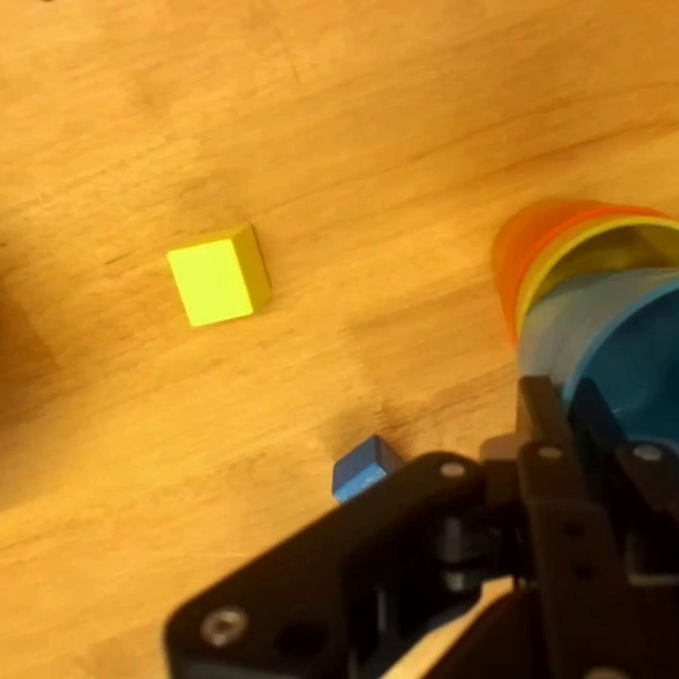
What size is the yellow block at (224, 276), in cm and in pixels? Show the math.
Real size ≈ 3.9 cm
Opposite edges: (179, 292), (263, 264)
Size in the image = √((263 − 179)² + (292 − 264)²) = 89 px
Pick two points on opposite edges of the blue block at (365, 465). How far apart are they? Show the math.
Real size ≈ 3.6 cm
Opposite edges: (332, 487), (391, 448)
Size in the image = √((391 − 332)² + (487 − 448)²) = 71 px
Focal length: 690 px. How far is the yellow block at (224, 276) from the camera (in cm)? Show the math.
Distance = focal length × real size ÷ size in the image = 690 × 3.9 ÷ 89 = 30.2 cm
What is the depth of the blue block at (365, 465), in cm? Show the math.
Distance = focal length × real size ÷ size in the image = 690 × 3.6 ÷ 71 = 35.0 cm
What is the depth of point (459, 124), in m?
0.312
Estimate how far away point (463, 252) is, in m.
0.333
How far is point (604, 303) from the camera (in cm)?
17.0
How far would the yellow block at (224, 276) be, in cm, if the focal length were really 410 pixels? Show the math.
Distance = focal length × real size ÷ size in the image = 410 × 3.9 ÷ 89 = 18.0 cm
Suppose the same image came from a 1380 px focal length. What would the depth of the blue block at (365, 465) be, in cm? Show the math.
Distance = focal length × real size ÷ size in the image = 1380 × 3.6 ÷ 71 = 70.0 cm
